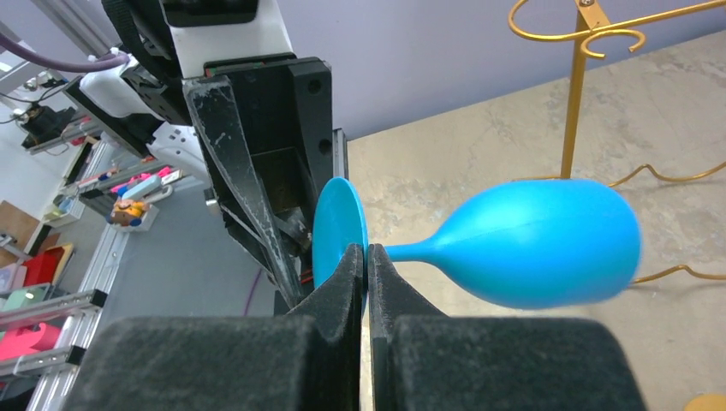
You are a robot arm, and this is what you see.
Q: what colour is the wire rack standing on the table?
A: The wire rack is gold.
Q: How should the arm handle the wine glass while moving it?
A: Gently, keeping it clear of the rack
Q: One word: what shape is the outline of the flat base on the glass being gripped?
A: Round
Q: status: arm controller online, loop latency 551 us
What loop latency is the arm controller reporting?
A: The arm controller reports a loop latency of 551 us.
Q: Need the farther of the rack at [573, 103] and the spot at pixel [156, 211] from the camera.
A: The spot at pixel [156, 211].
